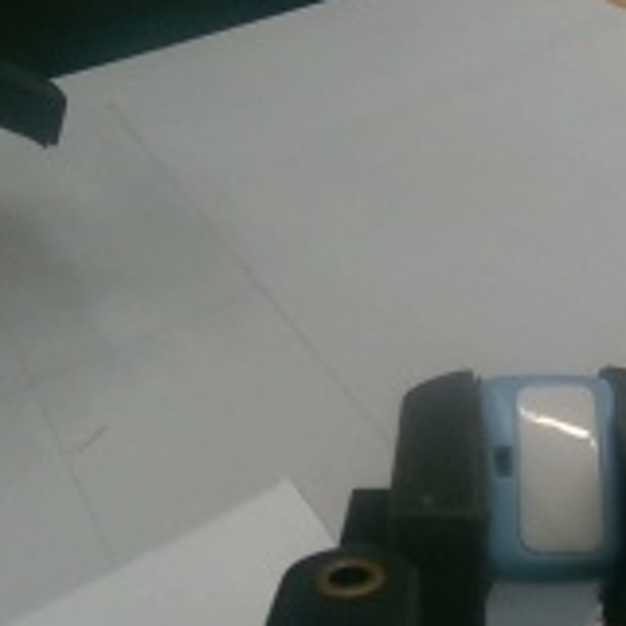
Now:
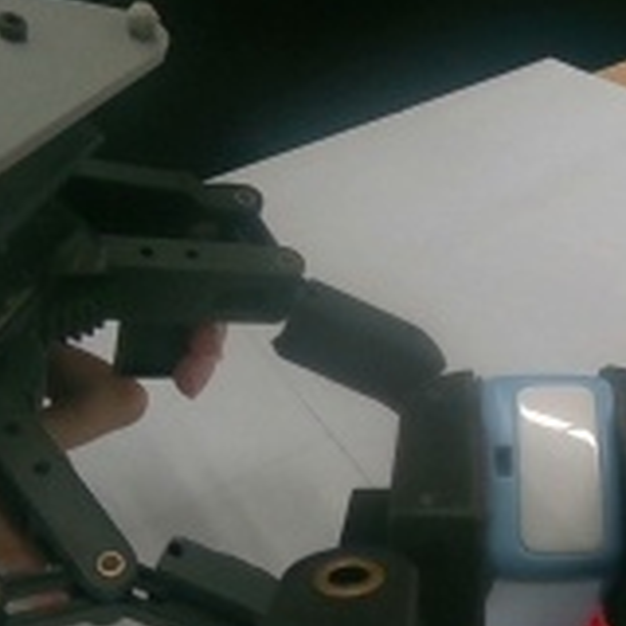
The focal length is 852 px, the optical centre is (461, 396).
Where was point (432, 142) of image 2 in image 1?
[375, 27]
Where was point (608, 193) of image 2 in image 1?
[542, 82]
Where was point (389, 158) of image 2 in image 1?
[331, 40]
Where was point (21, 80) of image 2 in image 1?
out of view
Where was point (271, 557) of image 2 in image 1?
[203, 394]
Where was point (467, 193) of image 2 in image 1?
[406, 77]
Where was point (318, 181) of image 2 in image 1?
[260, 59]
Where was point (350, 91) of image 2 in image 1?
out of view
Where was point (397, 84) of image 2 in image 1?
out of view
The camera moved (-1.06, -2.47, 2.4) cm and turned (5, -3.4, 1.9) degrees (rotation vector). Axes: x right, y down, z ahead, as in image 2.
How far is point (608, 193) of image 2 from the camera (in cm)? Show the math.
In image 1: (542, 82)
Lens distortion: small
With the camera's turn undone = (542, 82) rotated by (-5, 3.4, -1.9) degrees = (581, 159)
Shift in y = 159 - 193 = -34 px
Pixels from centre = 159 - 396 = -237 px
Depth = (focal length * move down - pixels from centre * move ahead) / shift = (852 * (-2.47) - (-237) * 2.4) / (-34) = (-2104.44 - (-568.8)) / (-34) = -1535.64 / (-34) = 45.2 cm
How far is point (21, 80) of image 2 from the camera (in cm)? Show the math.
In image 1: out of view, so can't triangulate
Depth ~ 13.4 cm
